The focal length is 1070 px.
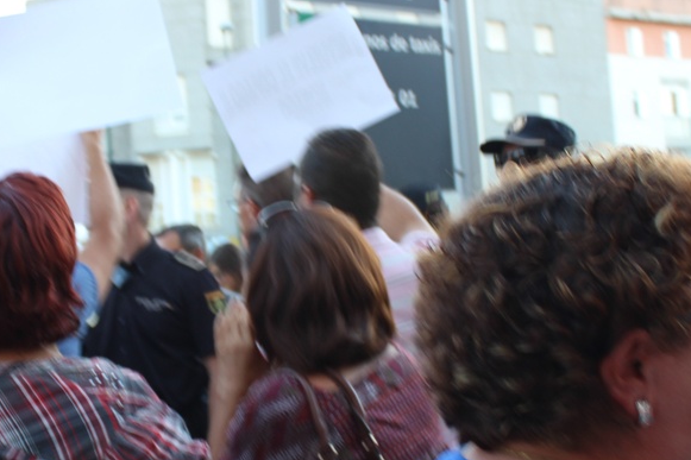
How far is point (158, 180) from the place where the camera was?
116ft

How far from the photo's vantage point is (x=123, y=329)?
4391 millimetres

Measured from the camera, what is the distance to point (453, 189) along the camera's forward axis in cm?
600

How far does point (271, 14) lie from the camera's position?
5.06 m

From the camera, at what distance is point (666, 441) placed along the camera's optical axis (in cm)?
134

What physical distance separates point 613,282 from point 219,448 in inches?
65.5

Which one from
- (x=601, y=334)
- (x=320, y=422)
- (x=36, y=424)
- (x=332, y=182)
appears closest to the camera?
(x=601, y=334)

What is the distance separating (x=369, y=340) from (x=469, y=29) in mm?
4093

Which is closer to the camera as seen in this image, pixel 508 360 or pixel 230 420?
pixel 508 360

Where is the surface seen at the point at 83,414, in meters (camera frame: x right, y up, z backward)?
(-0.49, -0.34, -1.94)

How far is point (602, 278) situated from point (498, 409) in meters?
0.21

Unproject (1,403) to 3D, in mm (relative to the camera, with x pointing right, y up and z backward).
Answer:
(-647, -327, -1949)

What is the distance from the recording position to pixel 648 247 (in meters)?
1.32

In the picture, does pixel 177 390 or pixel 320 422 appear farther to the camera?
pixel 177 390

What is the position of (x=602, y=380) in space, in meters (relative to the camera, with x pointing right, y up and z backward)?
(0.31, -0.18, -1.32)

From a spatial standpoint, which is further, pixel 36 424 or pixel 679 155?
pixel 36 424

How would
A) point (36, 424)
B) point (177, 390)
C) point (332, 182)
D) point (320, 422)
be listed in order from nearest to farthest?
point (36, 424) → point (320, 422) → point (332, 182) → point (177, 390)

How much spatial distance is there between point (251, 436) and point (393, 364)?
15.0 inches

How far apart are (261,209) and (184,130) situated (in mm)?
32728

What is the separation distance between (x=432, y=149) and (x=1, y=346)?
13.5ft

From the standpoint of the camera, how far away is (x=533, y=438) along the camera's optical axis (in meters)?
1.34

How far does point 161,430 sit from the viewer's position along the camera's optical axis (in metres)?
2.00

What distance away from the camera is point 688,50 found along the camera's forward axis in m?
56.5
